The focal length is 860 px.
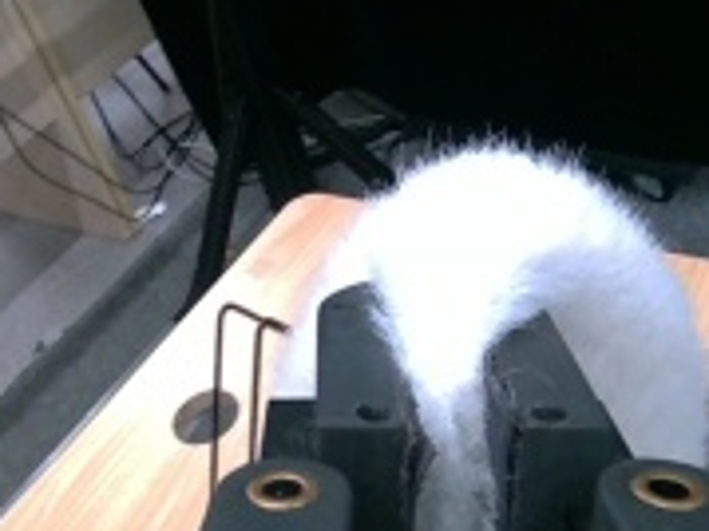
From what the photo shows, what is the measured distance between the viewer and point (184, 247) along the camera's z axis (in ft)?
6.003

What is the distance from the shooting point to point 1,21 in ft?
5.176

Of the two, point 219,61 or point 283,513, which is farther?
point 219,61

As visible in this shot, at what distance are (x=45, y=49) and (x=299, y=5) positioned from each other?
495 millimetres

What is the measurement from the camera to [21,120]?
5.393 feet

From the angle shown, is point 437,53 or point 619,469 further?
point 437,53

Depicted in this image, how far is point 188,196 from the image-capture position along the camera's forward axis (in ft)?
6.485

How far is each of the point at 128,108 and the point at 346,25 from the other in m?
0.833

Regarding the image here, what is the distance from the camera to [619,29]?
4.801 ft

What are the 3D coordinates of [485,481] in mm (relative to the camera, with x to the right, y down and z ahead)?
(13, 22, 87)

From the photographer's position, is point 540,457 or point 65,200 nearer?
point 540,457

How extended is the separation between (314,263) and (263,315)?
0.067 meters

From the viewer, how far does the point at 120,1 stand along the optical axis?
1810 mm

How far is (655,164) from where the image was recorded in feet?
5.294

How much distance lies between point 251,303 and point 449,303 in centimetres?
59.6

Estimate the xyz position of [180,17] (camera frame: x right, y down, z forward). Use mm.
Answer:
(-320, -451, 1588)

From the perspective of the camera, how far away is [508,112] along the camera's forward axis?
67.14 inches

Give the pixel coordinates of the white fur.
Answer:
[524, 255]
